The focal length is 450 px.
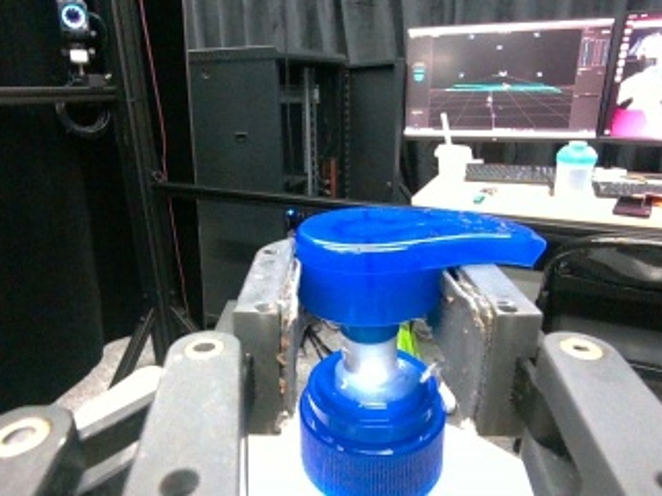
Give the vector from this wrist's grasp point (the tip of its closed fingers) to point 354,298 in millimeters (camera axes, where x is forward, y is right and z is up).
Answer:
(-26, -4, -3)

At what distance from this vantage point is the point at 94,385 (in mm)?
1507

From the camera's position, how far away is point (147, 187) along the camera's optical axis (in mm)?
1423

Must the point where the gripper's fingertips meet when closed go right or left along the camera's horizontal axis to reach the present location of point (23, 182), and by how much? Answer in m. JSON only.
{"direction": "left", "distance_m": 0.840}

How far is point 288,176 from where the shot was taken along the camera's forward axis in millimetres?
2118

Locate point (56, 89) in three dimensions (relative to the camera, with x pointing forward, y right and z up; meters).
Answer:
(1.161, -0.715, 0.414)

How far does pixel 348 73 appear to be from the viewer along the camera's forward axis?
187.4cm

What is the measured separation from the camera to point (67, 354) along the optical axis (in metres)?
1.457

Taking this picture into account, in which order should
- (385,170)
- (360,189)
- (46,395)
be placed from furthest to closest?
(360,189)
(385,170)
(46,395)

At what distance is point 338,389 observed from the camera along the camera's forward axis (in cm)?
9.5

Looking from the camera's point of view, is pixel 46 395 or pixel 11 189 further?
pixel 46 395

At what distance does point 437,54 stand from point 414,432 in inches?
60.56

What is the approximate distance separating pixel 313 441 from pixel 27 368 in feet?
5.109

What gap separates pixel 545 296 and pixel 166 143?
3.918ft

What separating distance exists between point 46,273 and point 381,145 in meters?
1.199

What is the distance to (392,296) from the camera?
8.6 centimetres

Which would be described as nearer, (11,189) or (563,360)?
(563,360)

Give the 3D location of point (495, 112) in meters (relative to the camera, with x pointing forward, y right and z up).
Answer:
(1.447, 0.531, 0.437)

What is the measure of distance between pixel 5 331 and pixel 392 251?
149.5cm

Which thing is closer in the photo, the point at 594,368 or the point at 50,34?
the point at 594,368

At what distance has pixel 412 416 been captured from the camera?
3.61 inches

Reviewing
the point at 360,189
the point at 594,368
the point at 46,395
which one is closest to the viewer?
the point at 594,368

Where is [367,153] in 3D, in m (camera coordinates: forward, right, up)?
(1.837, 0.149, 0.384)

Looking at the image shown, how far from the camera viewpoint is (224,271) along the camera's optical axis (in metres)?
1.750

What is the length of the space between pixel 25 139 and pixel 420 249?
140.6 cm

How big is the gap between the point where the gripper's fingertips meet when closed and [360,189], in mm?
1853

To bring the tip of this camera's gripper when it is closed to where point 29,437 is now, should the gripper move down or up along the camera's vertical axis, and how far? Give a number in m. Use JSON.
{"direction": "down", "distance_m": 0.017}
